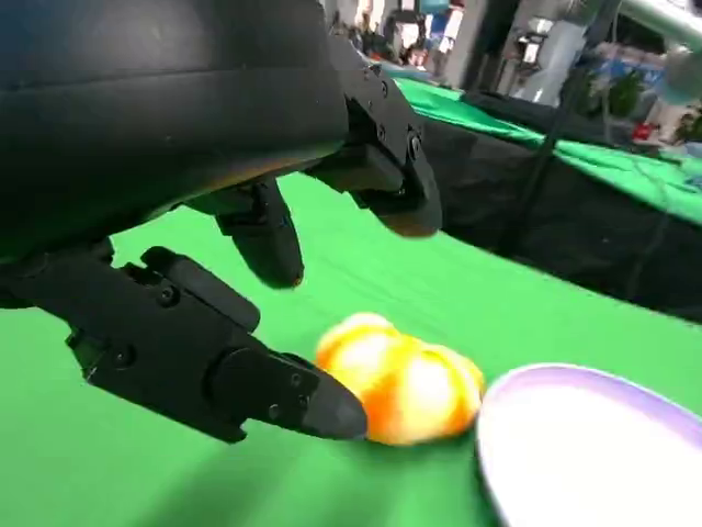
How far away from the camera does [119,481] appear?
7.69 inches

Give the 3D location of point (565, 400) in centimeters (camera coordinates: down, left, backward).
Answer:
(9.7, -14.9, -30.6)

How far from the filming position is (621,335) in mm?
435

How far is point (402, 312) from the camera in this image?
1.248 ft

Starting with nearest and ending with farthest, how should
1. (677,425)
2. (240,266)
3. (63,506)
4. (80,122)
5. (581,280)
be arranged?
1. (80,122)
2. (63,506)
3. (677,425)
4. (240,266)
5. (581,280)

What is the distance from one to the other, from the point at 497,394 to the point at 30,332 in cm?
29.4

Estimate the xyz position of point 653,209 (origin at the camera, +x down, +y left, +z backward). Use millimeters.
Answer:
(-98, -517, -746)

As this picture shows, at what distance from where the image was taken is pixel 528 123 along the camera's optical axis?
2.992ft

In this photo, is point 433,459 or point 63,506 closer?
point 63,506

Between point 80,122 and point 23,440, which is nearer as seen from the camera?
point 80,122

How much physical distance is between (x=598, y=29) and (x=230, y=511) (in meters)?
0.816

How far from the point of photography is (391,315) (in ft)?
1.217

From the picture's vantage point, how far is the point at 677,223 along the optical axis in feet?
2.433

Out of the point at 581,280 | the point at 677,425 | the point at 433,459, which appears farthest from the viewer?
the point at 581,280

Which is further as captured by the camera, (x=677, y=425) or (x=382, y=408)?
(x=677, y=425)

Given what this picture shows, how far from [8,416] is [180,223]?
0.825 feet

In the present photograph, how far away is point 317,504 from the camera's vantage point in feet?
0.680

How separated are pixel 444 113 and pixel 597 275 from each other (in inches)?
16.83

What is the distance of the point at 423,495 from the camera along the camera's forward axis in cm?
22.4

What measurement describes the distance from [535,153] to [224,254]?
0.610 metres

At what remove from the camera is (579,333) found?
0.419 meters

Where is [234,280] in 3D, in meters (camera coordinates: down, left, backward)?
(0.013, 0.103, -0.364)

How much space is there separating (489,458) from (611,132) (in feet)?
3.537
